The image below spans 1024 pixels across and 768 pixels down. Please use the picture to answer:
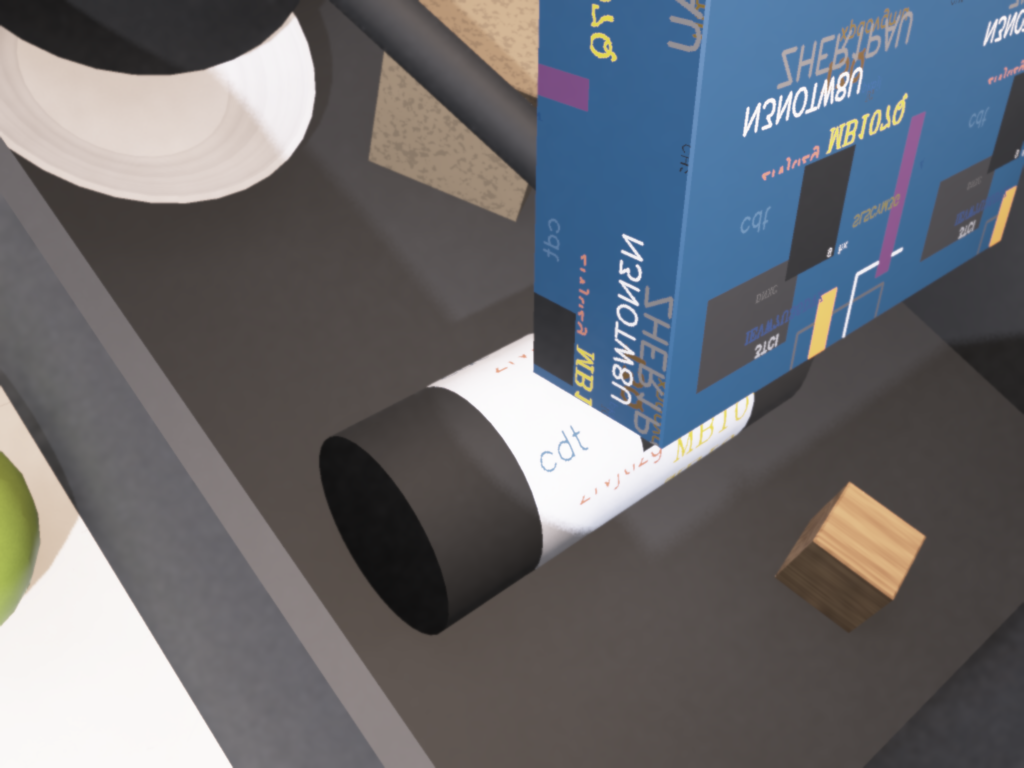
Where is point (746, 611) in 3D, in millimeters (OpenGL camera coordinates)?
(93, -90, -397)

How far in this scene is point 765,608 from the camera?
1.310ft

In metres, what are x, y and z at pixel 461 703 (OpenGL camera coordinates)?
(-0.018, -0.112, -0.350)

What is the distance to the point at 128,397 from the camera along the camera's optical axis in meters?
0.209

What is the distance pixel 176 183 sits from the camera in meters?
0.417

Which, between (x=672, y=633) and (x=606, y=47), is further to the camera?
(x=672, y=633)

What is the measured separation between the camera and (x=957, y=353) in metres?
0.509

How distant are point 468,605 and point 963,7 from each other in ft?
0.804

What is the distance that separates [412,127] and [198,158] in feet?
0.322

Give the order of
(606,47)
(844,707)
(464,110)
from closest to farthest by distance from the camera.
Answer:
(606,47), (464,110), (844,707)

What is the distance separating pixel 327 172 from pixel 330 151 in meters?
0.015

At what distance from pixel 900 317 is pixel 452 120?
9.87 inches

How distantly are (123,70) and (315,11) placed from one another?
0.555ft

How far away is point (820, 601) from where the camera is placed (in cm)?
39.9

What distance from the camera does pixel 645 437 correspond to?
30.1 cm

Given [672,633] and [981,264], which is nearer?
[672,633]

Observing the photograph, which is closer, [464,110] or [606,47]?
[606,47]

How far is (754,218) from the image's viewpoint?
0.279 m

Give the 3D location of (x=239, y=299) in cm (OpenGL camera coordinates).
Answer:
(-11.7, 3.6, -42.8)

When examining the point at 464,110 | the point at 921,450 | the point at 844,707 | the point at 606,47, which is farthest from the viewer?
the point at 921,450

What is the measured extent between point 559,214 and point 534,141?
67 mm

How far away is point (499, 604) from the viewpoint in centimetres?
37.5

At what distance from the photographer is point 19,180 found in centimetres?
22.7
